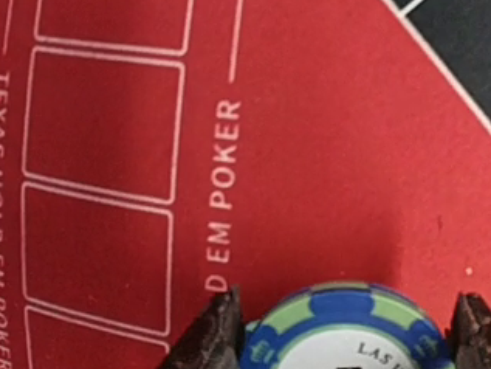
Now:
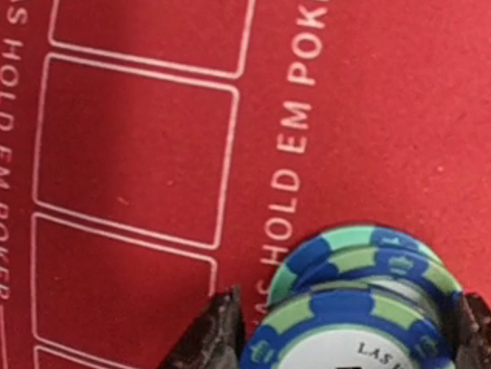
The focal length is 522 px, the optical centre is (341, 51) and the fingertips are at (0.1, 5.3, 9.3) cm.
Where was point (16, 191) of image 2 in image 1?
[10, 289]
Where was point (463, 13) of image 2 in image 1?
[354, 143]
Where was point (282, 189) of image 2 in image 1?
[214, 291]
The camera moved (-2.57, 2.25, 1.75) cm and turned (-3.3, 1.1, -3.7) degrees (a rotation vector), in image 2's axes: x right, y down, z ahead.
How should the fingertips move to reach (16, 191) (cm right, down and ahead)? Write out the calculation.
Same point in image 1: (10, 289)
Lens distortion: too large to triangulate
Depth ≈ 10.3 cm
Right of the camera ≈ -7.6 cm
Down from the camera ≈ 3.3 cm
From the fingertips = (right, down, depth) − fingertips = (-7.6, 3.3, 10.3) − (0.1, 5.3, 9.3) = (-7.7, -2.0, 1.0) cm
Between the fingers? no
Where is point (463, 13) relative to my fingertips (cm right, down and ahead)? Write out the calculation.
Same point in image 1: (354, 143)
Lens distortion: small
With the camera's turn undone = (354, 143) rotated by (3.3, -1.1, 3.7) degrees = (339, 113)
Disparity in x = 339 − 463 = -124 px
Pixels from centre = 339 − 341 = -2 px
Depth = (focal length × move right − pixels from centre × move ahead) / disparity = (522 × (-2.57) − (-2) × 1.75) / (-124) = (-1341.54 − (-3.5)) / (-124) = -1338.04 / (-124) = 10.8 cm
Right of the camera = (x − centre x) × depth / focal length = (463 − 341) × 10.8 / 522 = 2.5 cm
Down from the camera = (y − centre y) × depth / focal length = (13 − 51) × 10.8 / 522 = -0.8 cm
From the fingertips = (right, down, depth) − fingertips = (2.5, -0.8, 10.8) − (0.1, 5.3, 9.3) = (2.4, -6.1, 1.5) cm
Between the fingers? no
